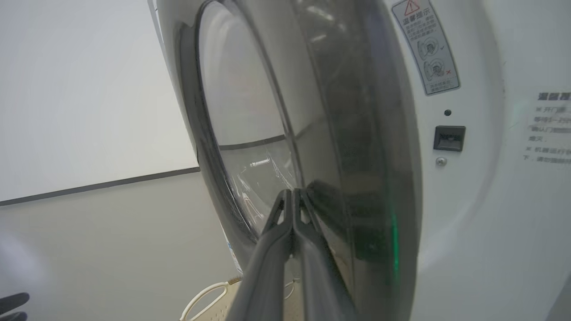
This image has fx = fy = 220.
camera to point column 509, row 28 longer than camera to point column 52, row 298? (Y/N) N
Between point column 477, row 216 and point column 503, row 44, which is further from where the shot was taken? point column 477, row 216
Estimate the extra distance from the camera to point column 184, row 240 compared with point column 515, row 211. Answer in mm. 694 millimetres
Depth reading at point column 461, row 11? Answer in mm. 137 millimetres
